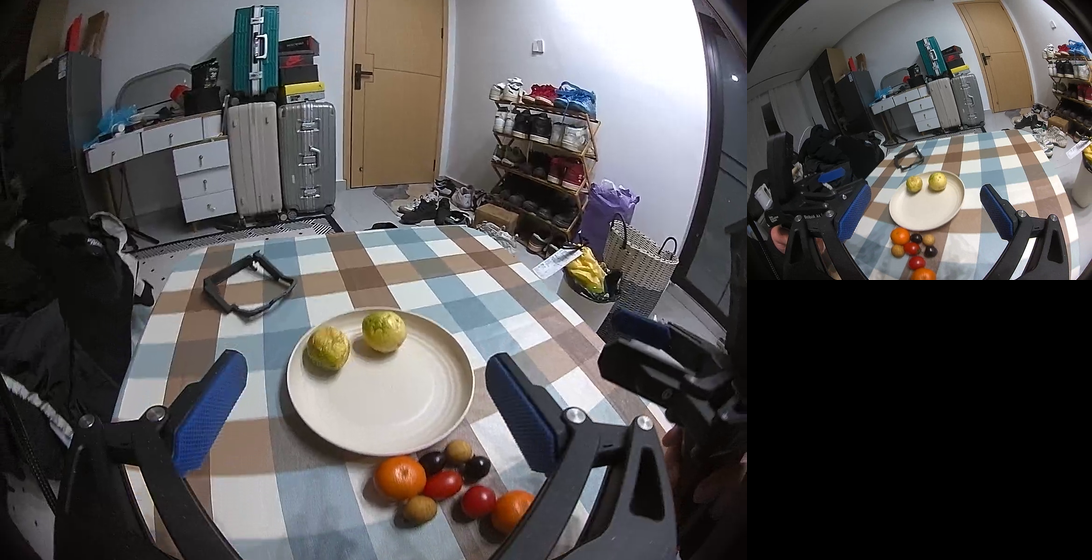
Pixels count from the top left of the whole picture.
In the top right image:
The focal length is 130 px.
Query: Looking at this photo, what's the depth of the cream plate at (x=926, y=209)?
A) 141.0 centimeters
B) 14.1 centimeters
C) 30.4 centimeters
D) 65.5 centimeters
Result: C
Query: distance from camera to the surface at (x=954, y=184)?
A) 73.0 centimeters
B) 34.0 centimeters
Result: B
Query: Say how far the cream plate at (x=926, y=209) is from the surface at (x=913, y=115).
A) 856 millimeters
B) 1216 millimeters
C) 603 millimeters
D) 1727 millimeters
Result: D
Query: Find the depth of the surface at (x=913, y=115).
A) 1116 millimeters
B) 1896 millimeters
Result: B
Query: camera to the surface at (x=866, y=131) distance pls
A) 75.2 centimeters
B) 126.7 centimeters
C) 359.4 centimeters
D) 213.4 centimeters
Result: D
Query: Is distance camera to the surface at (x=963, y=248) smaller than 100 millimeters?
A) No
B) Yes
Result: A
